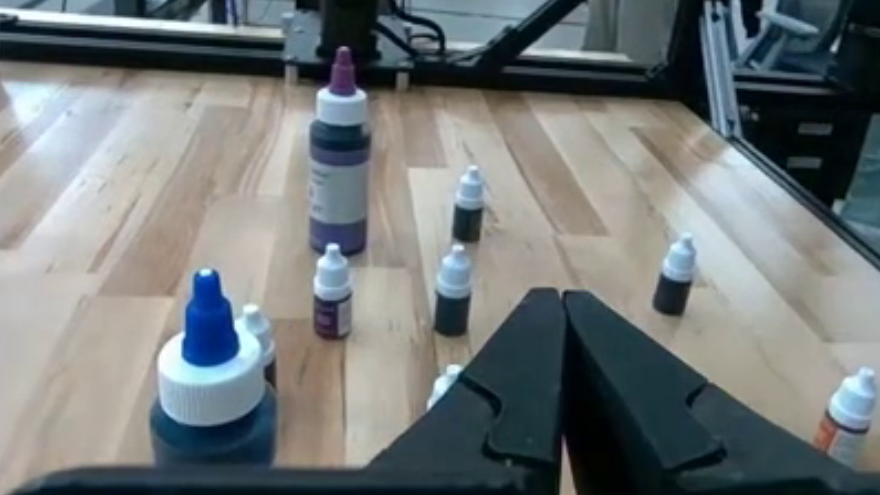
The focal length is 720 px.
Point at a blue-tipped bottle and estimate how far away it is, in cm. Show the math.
Pixel: (217, 405)
Endpoints: (158, 367), (262, 367)
Apparent size = 262 − 158 = 104 px
Physical size ≈ 2.6 cm
Distance = focal length × physical size ÷ apparent size = 720 × 2.6 ÷ 104 = 18.0 cm
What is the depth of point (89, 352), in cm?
32.7
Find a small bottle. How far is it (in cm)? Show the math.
Pixel: (334, 277)
Endpoints: (332, 244), (332, 339)
Apparent size = 339 − 244 = 95 px
Physical size ≈ 4.9 cm
Distance = focal length × physical size ÷ apparent size = 720 × 4.9 ÷ 95 = 37.1 cm
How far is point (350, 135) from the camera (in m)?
0.391
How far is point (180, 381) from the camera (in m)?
0.187
